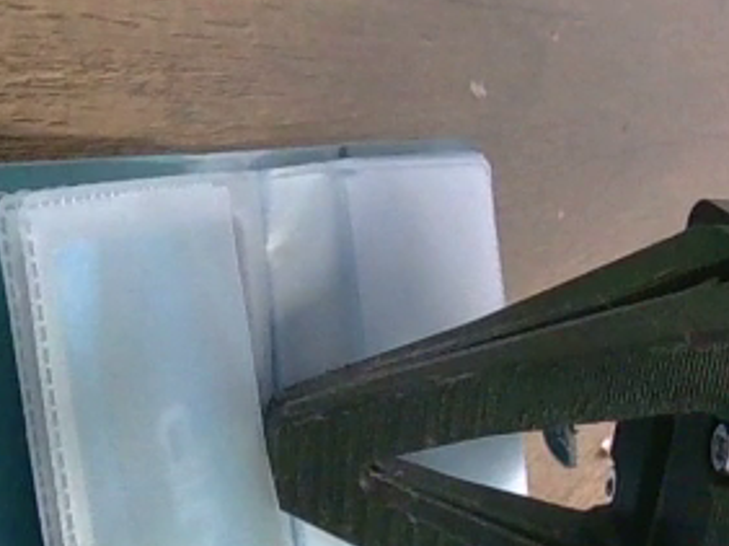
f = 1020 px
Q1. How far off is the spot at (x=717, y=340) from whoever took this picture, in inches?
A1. It's about 4.9 inches away.

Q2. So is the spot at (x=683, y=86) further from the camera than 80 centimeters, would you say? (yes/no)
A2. No.

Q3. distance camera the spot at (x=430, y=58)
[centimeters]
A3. Depth: 22.3 centimeters.

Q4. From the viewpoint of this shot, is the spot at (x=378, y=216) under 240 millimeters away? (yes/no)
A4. Yes.

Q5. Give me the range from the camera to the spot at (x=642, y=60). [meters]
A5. 0.376 meters.

